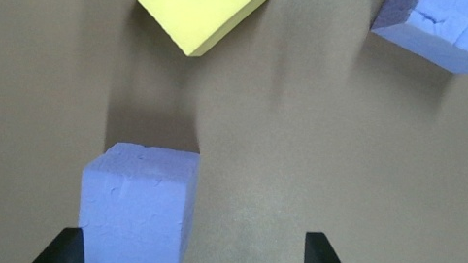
- Would a block dropped immediately to the image-right of the small matte purple foam cube @ <139, 189> crowd the space between the small matte purple foam cube @ <139, 189> and the blue block @ <453, 8>?
- Yes
- If the blue block @ <453, 8> and the small matte purple foam cube @ <139, 189> traded places, would the blue block @ <453, 8> end up to the right or left of the small matte purple foam cube @ <139, 189>?
- Left
- Looking from the bottom of the picture upward, is the blue block @ <453, 8> seen earlier than the small matte purple foam cube @ <139, 189>?
- No
